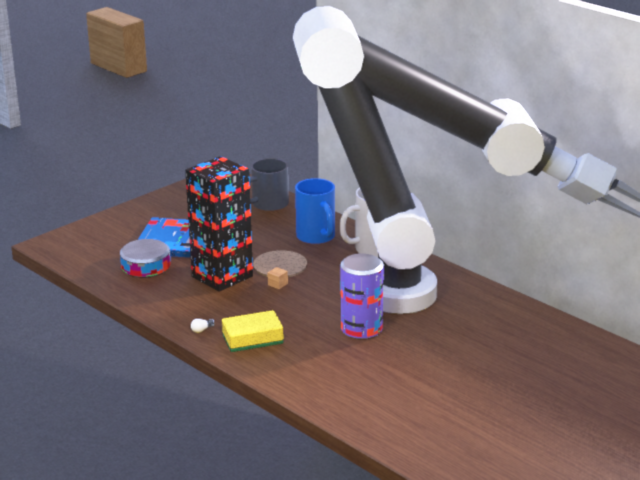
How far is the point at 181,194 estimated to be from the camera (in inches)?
103.44

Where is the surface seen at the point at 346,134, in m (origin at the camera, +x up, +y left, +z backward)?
(0.161, -0.040, -2.096)

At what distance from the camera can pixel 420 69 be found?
2.117 meters

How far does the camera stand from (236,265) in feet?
7.539

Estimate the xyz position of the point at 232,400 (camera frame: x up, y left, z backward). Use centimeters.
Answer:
(-40.3, 22.0, -344.3)

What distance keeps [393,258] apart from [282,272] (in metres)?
0.218

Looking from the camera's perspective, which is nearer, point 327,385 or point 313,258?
point 327,385

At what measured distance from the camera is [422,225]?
2.157 metres

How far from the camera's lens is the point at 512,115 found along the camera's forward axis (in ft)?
7.233

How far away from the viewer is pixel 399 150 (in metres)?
2.775

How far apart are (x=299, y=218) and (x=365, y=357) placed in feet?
1.343

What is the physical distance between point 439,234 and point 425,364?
28.32 inches

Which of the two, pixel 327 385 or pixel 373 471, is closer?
pixel 373 471

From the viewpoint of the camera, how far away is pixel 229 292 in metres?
2.289

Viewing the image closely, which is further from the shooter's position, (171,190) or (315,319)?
(171,190)

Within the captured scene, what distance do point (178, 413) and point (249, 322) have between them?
4.301 ft

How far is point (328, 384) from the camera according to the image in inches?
80.32
